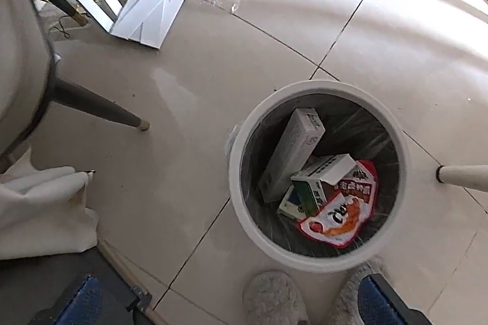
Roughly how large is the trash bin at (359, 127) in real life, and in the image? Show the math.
Actual size ~ 23.9 cm
Opposite edges: (318, 80), (318, 272)
Size in pixels = 272 - 80 = 192 px
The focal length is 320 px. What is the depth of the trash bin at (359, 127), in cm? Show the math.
Depth = focal length * actual size / size in pixels = 320 * 23.9 / 192 = 39.8 cm
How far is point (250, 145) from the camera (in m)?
0.408
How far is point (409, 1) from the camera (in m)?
0.613
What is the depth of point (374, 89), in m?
0.622
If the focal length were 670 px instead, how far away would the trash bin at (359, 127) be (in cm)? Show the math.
Depth = focal length * actual size / size in pixels = 670 * 23.9 / 192 = 83.4 cm
